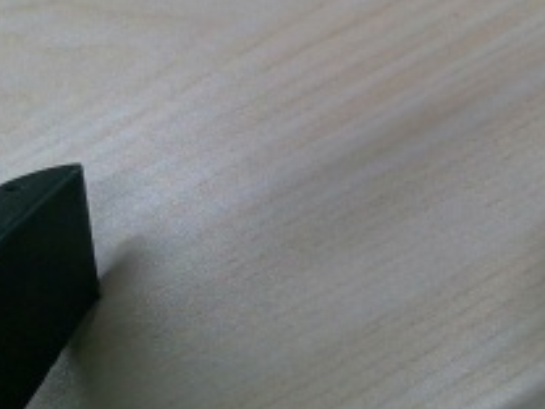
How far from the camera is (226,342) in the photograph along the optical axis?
12.5cm

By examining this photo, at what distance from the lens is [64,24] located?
6.31 inches

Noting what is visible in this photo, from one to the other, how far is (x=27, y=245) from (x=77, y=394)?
5.6cm

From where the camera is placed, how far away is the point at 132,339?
12.6cm

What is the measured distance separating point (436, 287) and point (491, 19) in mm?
79

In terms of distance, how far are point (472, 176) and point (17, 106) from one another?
0.387ft

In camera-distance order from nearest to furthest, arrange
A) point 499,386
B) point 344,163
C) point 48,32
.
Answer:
1. point 499,386
2. point 344,163
3. point 48,32

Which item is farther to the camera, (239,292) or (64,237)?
(239,292)

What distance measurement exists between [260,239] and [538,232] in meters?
0.065

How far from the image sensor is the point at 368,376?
12.0 centimetres

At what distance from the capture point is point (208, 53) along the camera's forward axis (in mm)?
153

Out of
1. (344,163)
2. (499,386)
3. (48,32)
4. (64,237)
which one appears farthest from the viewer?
(48,32)

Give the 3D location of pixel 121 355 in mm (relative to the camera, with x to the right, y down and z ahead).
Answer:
(-32, 32, 125)

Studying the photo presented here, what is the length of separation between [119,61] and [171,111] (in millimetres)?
22

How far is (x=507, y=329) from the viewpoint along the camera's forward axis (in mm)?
122

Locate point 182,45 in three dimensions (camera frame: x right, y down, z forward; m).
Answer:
(-0.025, -0.044, 0.155)

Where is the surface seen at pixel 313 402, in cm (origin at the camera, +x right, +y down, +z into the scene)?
(0.9, 4.0, 11.9)

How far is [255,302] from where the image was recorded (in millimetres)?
127

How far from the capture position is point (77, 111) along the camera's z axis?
149 mm

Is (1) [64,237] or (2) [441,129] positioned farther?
(2) [441,129]

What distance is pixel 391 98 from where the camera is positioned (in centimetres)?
14.5

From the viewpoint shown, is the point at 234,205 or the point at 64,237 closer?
the point at 64,237

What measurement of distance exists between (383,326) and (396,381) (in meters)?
0.011
